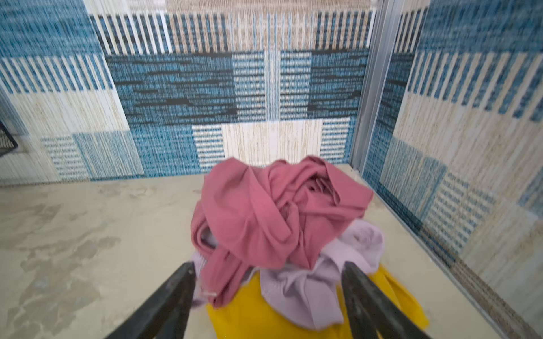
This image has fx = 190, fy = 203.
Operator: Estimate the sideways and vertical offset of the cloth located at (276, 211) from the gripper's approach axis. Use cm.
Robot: Right by 1.0 centimetres, down by 4.7 centimetres.
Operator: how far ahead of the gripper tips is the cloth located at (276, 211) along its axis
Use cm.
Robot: 10.4 centimetres.
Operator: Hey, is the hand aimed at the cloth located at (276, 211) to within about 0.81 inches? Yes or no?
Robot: No.
